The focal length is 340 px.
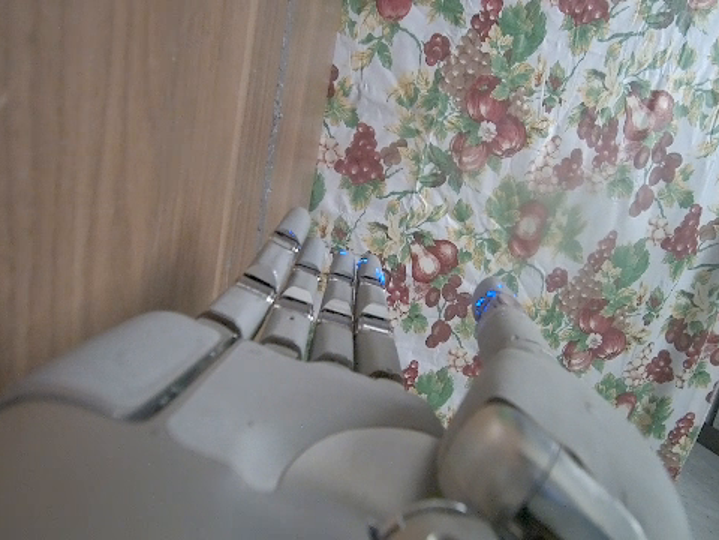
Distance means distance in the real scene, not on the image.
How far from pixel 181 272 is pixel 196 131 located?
6.9 cm

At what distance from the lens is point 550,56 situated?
20.82 inches

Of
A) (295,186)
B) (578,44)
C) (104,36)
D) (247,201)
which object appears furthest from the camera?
(578,44)

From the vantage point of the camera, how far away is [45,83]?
0.099 meters

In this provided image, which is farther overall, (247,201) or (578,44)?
(578,44)

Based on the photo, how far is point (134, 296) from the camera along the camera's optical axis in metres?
0.154

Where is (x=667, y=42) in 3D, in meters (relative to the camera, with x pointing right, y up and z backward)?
(0.496, 0.337, -0.519)

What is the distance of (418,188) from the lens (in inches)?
22.37

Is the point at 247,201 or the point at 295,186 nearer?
the point at 247,201

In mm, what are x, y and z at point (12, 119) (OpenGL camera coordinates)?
(-87, 35, -93)

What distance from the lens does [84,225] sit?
0.121 metres

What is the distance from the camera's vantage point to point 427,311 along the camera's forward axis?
605 mm

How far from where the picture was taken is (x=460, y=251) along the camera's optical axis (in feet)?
1.922

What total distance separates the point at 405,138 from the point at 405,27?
5.93 inches

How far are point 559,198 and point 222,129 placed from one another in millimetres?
560

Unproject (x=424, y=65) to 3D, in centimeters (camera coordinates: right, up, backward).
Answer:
(10.5, 29.9, -53.8)

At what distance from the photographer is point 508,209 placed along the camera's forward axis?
22.49 inches

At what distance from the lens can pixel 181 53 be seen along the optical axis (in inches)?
6.21

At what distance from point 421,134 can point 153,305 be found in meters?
0.488

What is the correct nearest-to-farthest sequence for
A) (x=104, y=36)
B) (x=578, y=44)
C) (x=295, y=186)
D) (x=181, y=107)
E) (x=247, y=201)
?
1. (x=104, y=36)
2. (x=181, y=107)
3. (x=247, y=201)
4. (x=295, y=186)
5. (x=578, y=44)

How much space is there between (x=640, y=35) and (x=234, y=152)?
66.3 cm

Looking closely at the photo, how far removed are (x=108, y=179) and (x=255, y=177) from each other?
0.521ft

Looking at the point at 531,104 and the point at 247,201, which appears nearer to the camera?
the point at 247,201
